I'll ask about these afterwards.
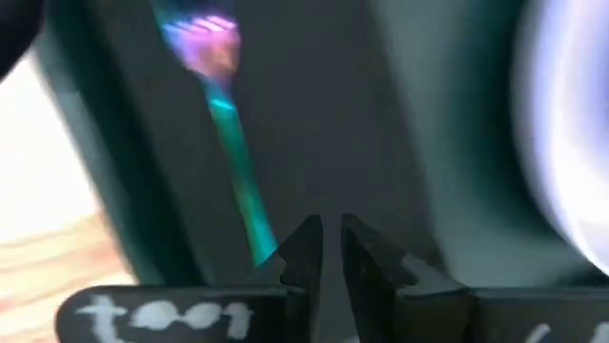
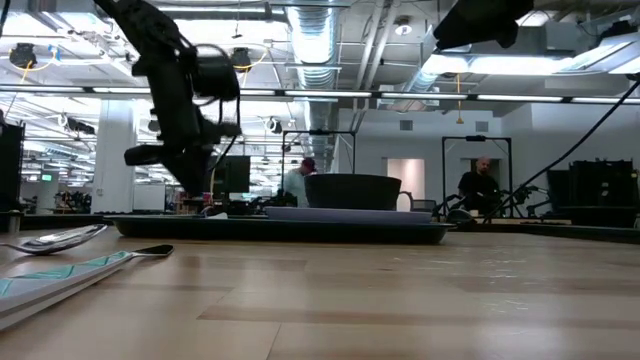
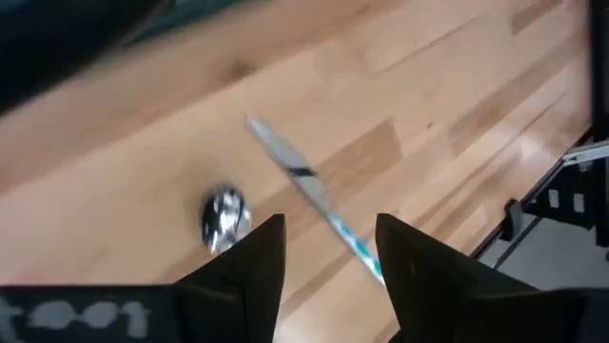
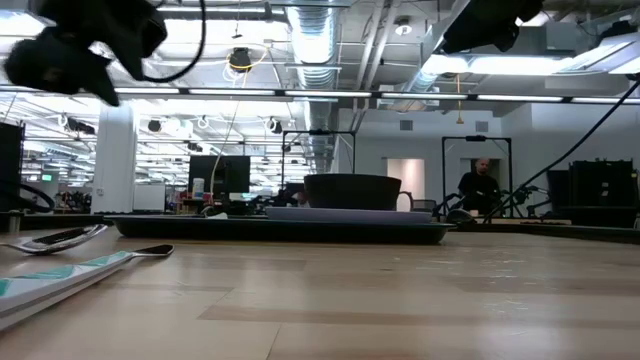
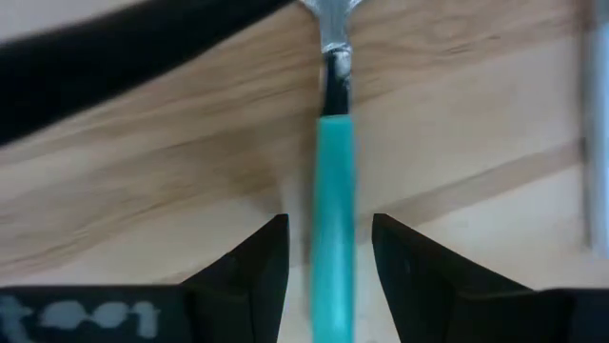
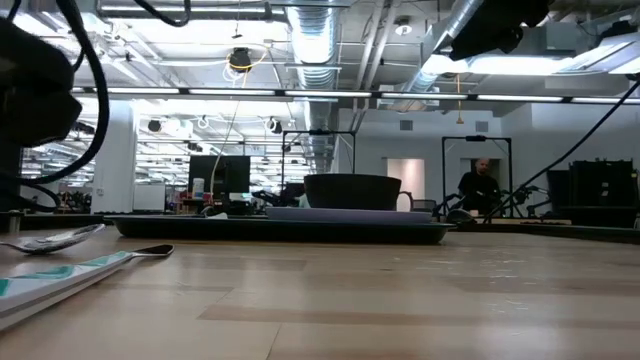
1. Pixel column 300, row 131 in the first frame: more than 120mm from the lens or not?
Yes
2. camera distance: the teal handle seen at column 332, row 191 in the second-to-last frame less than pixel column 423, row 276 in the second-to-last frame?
No
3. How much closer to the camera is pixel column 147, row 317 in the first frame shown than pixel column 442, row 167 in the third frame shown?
334mm
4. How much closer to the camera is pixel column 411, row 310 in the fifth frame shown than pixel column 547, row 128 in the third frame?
423mm
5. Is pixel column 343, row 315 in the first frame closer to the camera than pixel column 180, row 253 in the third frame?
Yes
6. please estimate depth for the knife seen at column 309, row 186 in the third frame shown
About 275mm
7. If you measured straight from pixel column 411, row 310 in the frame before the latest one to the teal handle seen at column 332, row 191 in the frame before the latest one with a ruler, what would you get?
About 49mm
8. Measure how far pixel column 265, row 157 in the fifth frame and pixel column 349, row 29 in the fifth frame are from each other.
About 54mm
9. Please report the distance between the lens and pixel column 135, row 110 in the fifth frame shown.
About 101mm
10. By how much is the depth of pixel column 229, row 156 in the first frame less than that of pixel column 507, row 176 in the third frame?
301mm
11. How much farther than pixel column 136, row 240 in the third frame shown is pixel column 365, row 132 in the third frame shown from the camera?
About 88mm
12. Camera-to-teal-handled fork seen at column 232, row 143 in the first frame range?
About 153mm
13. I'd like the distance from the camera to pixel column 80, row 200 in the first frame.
About 150mm
